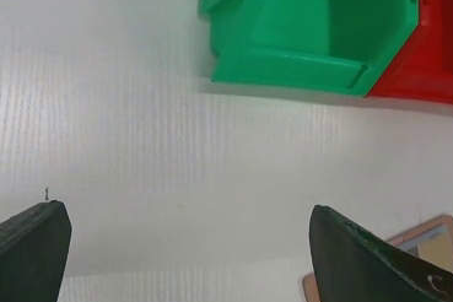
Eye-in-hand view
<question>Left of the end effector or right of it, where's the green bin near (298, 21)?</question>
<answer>right</answer>
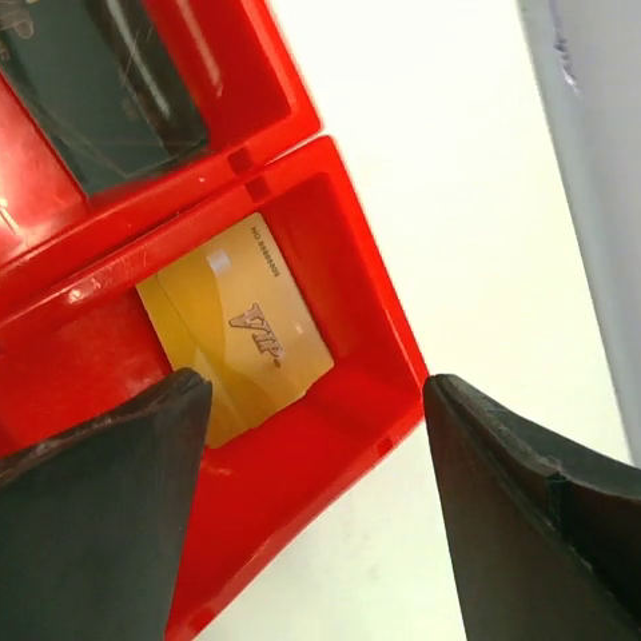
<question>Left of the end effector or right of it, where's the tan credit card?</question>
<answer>left</answer>
